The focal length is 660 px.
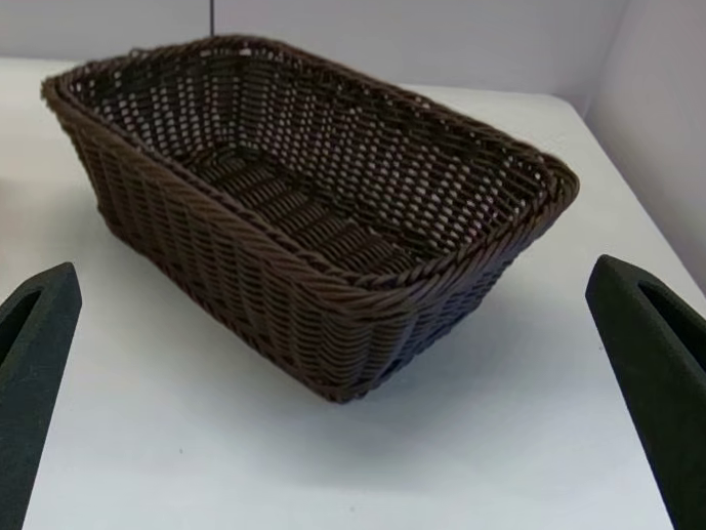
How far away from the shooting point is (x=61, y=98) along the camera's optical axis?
38.0 centimetres

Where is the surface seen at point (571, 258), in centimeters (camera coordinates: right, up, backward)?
(14.6, 0.3, -47.1)

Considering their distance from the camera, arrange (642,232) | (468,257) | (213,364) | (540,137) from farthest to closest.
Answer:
1. (540,137)
2. (642,232)
3. (213,364)
4. (468,257)

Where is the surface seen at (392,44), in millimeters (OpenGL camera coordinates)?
(37, 220, -690)

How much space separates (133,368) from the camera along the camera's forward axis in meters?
0.339

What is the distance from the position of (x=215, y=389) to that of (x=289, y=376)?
0.040 metres

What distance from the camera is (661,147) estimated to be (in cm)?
59.1

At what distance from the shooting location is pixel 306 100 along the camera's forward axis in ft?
1.580

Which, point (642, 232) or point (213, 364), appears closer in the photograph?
point (213, 364)

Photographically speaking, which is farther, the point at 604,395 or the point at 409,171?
the point at 409,171

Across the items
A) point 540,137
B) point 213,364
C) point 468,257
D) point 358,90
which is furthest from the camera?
point 540,137

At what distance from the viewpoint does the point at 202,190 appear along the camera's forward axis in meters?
0.314

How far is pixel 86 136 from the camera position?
1.178ft

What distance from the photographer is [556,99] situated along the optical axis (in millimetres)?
710

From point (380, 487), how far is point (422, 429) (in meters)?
0.042

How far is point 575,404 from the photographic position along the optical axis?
357 millimetres

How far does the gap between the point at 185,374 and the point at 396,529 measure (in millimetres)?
134

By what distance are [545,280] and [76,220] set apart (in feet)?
1.049

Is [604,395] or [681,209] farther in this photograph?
[681,209]

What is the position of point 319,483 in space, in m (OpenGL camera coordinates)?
(-0.016, -0.099, -0.295)

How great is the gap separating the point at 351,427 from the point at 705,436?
0.243m

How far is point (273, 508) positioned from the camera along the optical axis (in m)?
0.281

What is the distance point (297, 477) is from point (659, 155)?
1.470 feet
